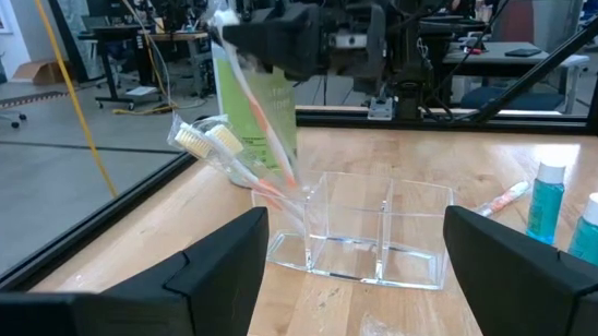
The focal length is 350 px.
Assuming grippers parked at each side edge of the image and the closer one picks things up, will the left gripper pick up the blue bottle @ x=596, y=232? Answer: No
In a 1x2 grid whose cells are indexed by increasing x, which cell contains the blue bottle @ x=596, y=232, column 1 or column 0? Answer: Column 1
